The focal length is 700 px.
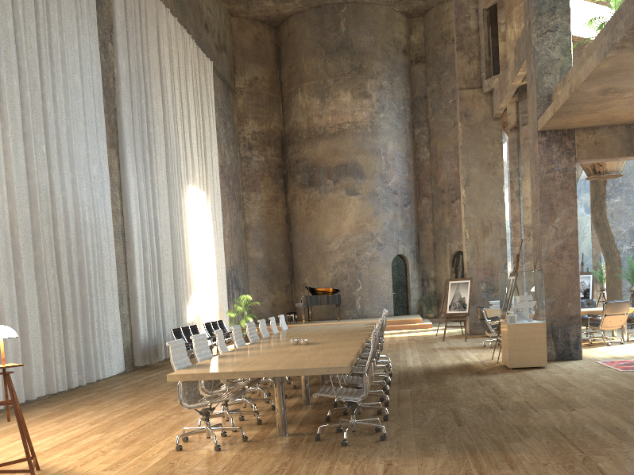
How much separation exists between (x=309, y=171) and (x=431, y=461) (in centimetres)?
2142

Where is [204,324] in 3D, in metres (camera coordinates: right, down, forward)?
(-2.68, 2.07, 16.58)

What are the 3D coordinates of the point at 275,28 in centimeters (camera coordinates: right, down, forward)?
(-158, -790, 2825)

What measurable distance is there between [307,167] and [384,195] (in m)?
3.05

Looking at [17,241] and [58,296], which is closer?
[17,241]

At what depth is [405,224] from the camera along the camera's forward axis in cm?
2634

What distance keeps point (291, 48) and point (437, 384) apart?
779 inches

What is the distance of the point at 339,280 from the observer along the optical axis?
25.6 m

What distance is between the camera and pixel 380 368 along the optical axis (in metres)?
10.9

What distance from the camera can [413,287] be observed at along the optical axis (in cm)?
2638

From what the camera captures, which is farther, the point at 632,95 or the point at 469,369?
the point at 469,369

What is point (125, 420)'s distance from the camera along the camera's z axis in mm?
8218

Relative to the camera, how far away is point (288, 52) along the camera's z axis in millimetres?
27302

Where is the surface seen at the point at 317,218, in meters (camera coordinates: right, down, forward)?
(0.02, -0.66, 26.09)

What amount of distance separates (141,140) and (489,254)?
364 inches

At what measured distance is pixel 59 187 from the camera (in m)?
11.6

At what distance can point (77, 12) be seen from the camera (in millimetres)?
13099

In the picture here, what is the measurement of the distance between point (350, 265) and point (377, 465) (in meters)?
20.2

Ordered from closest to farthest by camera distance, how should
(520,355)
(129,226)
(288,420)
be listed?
(288,420)
(520,355)
(129,226)

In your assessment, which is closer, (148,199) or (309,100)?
(148,199)

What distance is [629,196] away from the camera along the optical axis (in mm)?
17852

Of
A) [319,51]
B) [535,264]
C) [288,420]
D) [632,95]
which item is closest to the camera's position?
[288,420]

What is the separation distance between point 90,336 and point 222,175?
12.1 m
